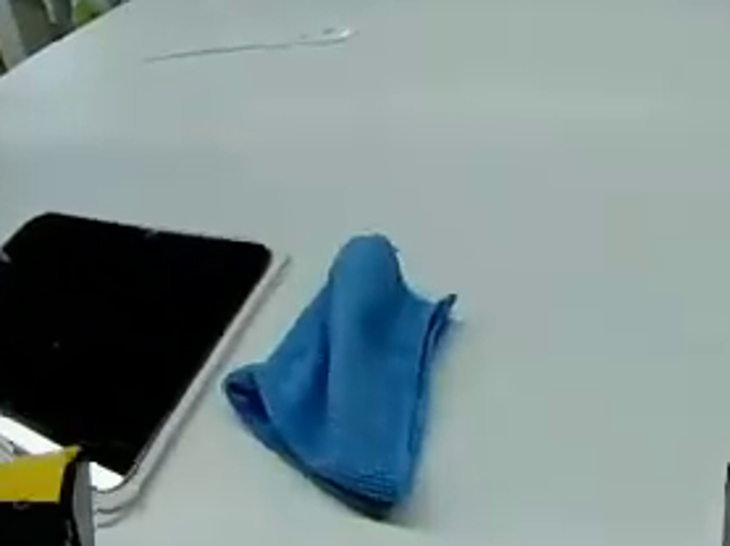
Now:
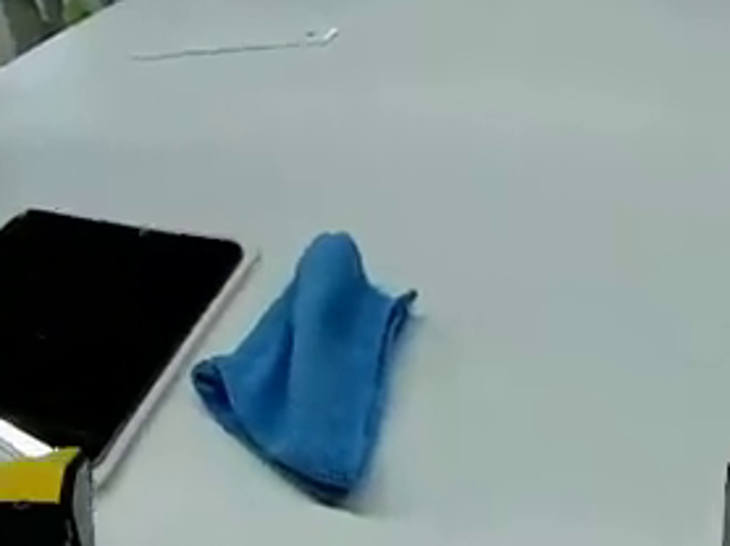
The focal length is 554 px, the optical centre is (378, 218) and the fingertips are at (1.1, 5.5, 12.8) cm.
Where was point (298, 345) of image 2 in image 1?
[335, 353]
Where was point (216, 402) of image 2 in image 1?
[252, 414]
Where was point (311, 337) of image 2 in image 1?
[348, 344]
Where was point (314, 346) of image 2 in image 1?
[352, 353]
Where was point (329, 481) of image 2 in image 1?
[373, 495]
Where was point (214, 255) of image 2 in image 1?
[240, 260]
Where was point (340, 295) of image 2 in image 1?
[377, 300]
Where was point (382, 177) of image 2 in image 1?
[409, 176]
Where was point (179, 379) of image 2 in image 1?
[211, 389]
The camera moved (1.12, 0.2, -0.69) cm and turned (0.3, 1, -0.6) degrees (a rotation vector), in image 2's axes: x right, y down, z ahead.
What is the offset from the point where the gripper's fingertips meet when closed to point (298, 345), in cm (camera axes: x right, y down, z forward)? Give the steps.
Same point in image 1: (335, 353)
Lens distortion: small
With the camera's turn undone = (335, 353) rotated by (-0.3, -1, 0.6) degrees = (324, 356)
Parallax in x = 324 − 298 = 26 px
Pixels from centre = 324 − 378 = -54 px
Depth = (focal length × move right − pixels from centre × move ahead) ÷ parallax = (554 × 1.12 − (-54) × (-0.69)) ÷ 26 = (620.48 − 37.26) ÷ 26 = 583.22 ÷ 26 = 22.4 cm
Right of the camera ≈ -3.4 cm
Down from the camera ≈ 5.3 cm
Offset = (right, down, depth) − fingertips = (-3.4, 5.3, 22.4) − (1.1, 5.5, 12.8) = (-4.5, -0.2, 9.6) cm
Is that point where the fingertips would close? no
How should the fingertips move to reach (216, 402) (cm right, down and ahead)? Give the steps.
Same point in image 1: (252, 414)
Lens distortion: too large to triangulate
Depth ≈ 20.8 cm
Right of the camera ≈ -6.5 cm
Down from the camera ≈ 7.4 cm
Offset = (right, down, depth) − fingertips = (-6.5, 7.4, 20.8) − (1.1, 5.5, 12.8) = (-7.6, 1.9, 8.0) cm
Is that point where the fingertips would close? no
